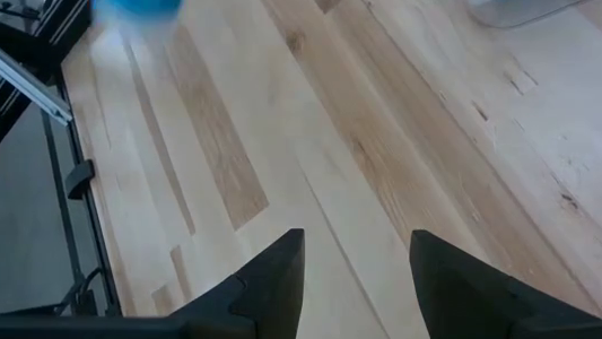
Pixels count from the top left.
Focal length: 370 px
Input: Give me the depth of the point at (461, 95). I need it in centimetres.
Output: 25.6 centimetres
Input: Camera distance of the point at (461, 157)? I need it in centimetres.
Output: 25.0 centimetres
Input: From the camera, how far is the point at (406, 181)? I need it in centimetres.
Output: 26.9 centimetres
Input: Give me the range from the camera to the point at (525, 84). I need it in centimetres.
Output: 23.5 centimetres
